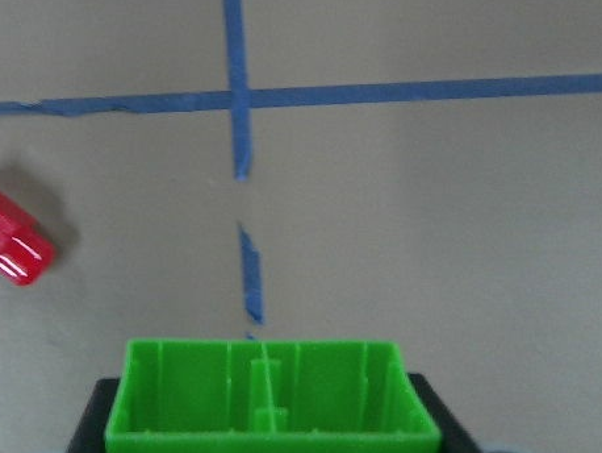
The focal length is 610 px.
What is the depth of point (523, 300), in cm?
32.9
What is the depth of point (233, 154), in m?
0.325
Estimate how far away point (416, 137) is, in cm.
32.6
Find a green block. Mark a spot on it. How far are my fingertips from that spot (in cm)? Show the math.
Where the fingertips would meet: at (259, 407), depth ~ 16.0 cm
Green block: at (214, 419), depth ~ 15.1 cm
Ahead = object depth - fingertip depth = 15.1 - 16.0 = -0.9 cm
Right of the fingertips ~ -1.2 cm
Down from the fingertips ~ 0.0 cm
Total distance = sqrt(ahead**2 + right**2 + down**2) = sqrt((-0.9)**2 + (-1.2)**2 + 0.0**2) = 1.5 cm
